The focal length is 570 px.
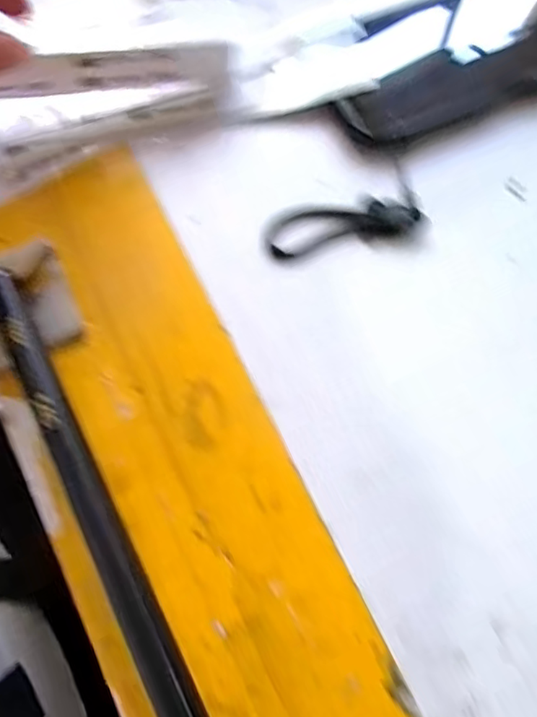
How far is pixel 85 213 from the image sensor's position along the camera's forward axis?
0.295m

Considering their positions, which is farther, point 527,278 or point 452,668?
point 527,278

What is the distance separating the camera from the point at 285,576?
0.263 metres

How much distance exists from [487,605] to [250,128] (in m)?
0.269

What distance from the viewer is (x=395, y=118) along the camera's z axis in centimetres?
30.7

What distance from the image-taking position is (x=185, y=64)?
0.310 meters

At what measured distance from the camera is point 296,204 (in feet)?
0.999

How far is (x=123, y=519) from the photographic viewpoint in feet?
0.885

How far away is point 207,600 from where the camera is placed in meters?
0.261

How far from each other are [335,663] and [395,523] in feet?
0.214

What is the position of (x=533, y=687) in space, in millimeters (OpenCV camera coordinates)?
(115, 142, 254)

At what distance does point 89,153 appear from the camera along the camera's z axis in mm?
312

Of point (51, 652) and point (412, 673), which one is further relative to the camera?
point (51, 652)

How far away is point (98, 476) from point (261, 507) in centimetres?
7.8

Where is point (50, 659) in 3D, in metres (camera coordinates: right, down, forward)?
(-0.129, 0.178, 0.353)

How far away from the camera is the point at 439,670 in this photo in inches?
10.07

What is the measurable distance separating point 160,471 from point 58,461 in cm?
4.8

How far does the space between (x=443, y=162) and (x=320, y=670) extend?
25.8cm

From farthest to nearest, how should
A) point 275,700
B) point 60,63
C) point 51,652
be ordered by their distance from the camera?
point 51,652, point 60,63, point 275,700

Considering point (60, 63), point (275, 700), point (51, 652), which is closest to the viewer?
point (275, 700)

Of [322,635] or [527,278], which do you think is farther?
[527,278]

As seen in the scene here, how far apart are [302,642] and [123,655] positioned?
7.8 centimetres

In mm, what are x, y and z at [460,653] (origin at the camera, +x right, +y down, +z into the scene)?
(85, 129, 258)
